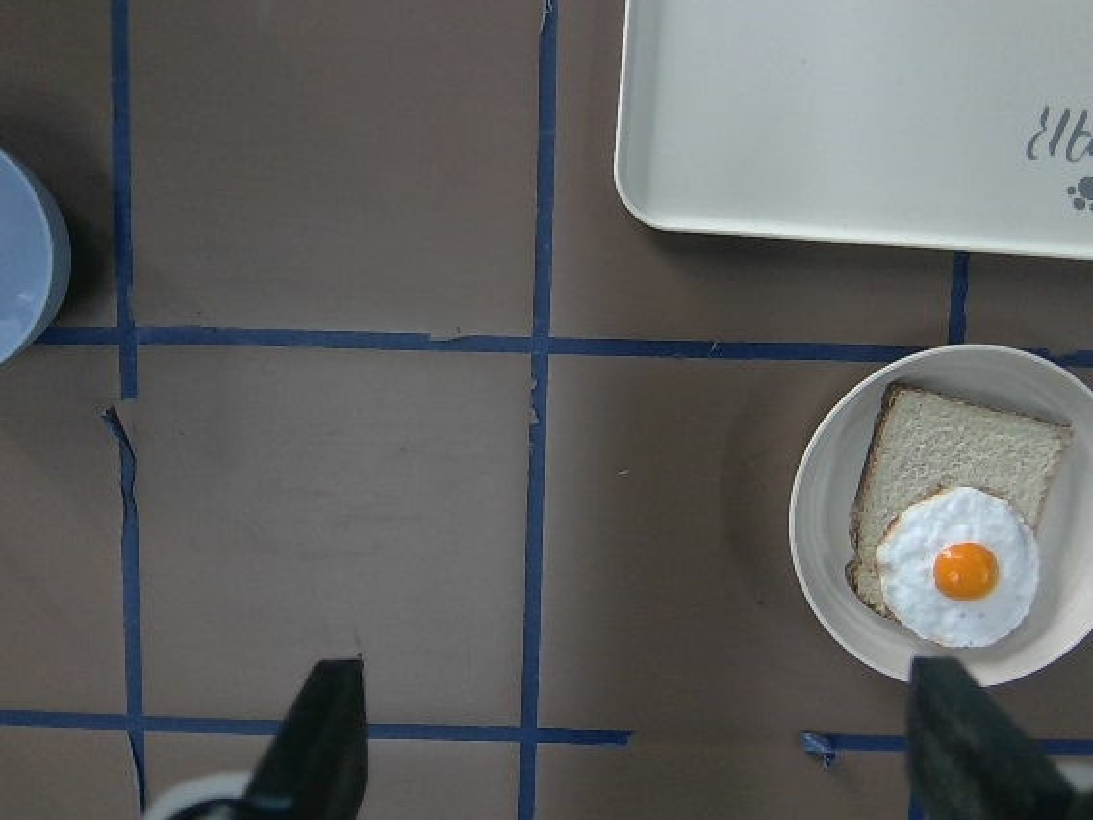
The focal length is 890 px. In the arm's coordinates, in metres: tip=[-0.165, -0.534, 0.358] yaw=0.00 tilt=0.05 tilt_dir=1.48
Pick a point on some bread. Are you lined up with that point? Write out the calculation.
Bread: pixel (936, 443)
Where the gripper would land: (583, 421)
Gap right in the picture ≈ 0.197 m
Gap up in the picture ≈ -0.014 m
Picture right, in the arm's axes = (cos(yaw), sin(yaw)) = (cos(0.00), sin(0.00)) = (1.000, 0.000)
Picture up, in the arm's axes = (-sin(yaw), cos(yaw)) = (0.000, 1.000)
Move = gap right · picture right + gap up · picture up = 0.197 · (1.000, 0.000) + (-0.014) · (0.000, 1.000) = (0.197, -0.014) m
New position = tip + move = (-0.165, -0.534) + (0.197, -0.014) = (0.032, -0.548) m
Length of the move = √(0.197² + (-0.014)²) = 0.197 m
Lined up (within 0.02 m)? 0.197 ≥ 0.02, so no
